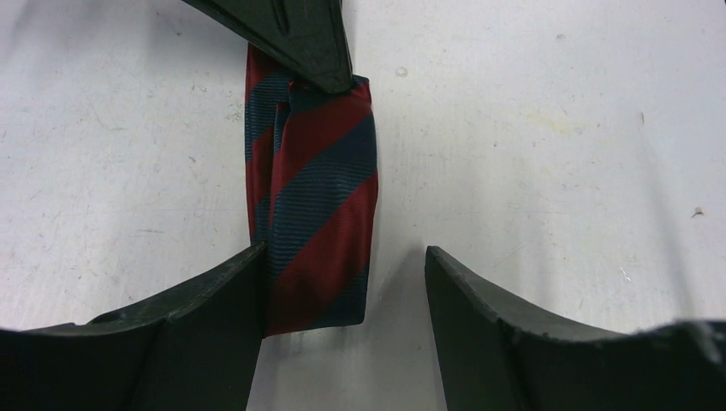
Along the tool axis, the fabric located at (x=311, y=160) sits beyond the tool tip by 1.6 centimeters.
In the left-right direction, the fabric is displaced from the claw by 1.3 centimeters left.
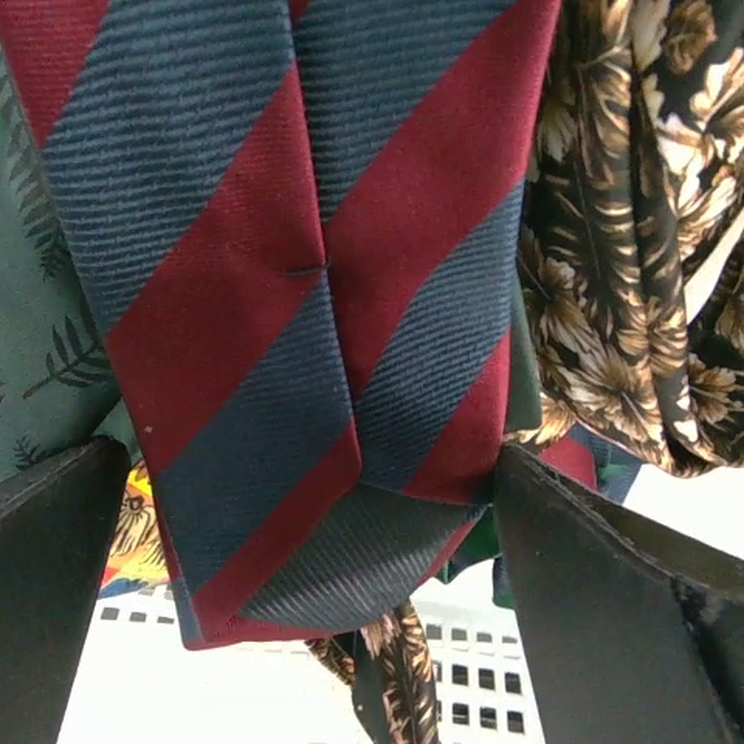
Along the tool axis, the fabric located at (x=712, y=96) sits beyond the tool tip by 2.8 centimeters.
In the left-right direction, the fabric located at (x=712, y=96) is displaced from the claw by 7.0 centimeters right.
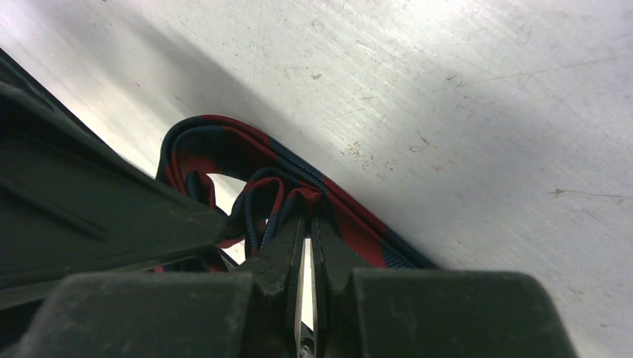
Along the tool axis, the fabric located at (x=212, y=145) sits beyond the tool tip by 2.7 centimeters.
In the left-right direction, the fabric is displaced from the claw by 4.4 centimeters left.
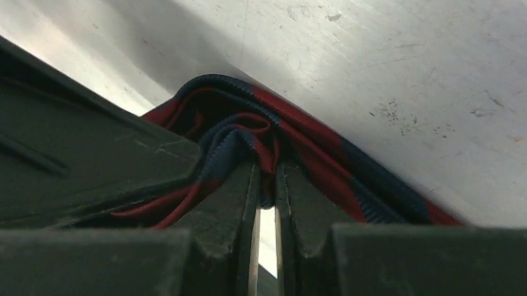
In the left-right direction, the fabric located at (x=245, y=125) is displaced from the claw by 0.8 centimeters left.
